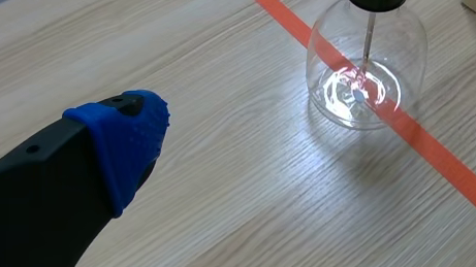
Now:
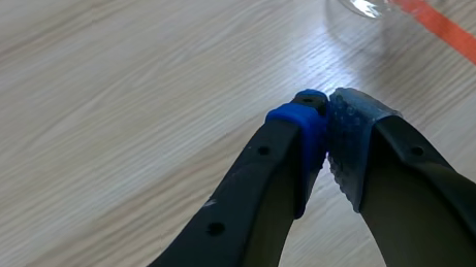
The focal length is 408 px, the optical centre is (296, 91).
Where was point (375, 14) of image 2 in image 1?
[352, 122]
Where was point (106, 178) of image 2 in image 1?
out of view
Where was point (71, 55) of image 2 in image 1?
hidden
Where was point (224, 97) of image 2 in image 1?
[210, 207]
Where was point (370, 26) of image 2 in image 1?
[347, 133]
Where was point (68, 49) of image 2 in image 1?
hidden
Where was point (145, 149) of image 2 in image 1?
[135, 262]
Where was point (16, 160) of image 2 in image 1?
out of view
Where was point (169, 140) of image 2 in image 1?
[158, 253]
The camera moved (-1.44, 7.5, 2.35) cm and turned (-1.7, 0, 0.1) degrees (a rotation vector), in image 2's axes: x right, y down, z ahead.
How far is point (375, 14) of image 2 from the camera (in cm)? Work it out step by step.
Same point in image 1: (352, 122)
Lens distortion: small
Without the rotation = (352, 122) rotated by (1.7, 0, -0.1) degrees = (352, 110)
Disparity in y = 110 - 14 = 96 px
Pixels from centre = 110 - 91 = 19 px
Depth = (focal length * move down - pixels from centre * move ahead) / disparity = (408 * 7.5 - 19 * 2.35) / 96 = (3060 - 44.65) / 96 = 3015.35 / 96 = 31.4 cm
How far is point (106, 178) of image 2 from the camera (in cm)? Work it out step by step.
Same point in image 1: out of view, so can't triangulate
Depth ≈ 25.8 cm
